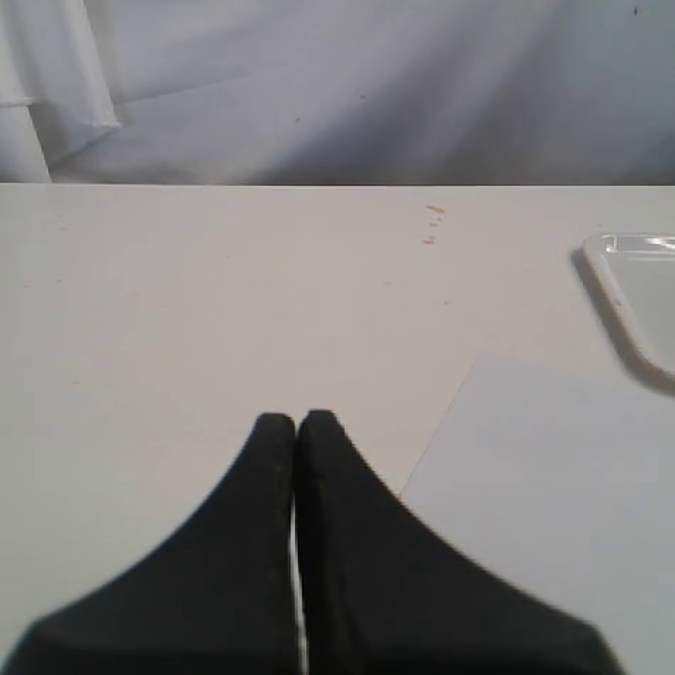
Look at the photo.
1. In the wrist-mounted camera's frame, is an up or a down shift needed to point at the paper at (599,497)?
down
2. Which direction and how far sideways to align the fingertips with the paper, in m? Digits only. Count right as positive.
0.150
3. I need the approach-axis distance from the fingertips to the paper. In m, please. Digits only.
0.192
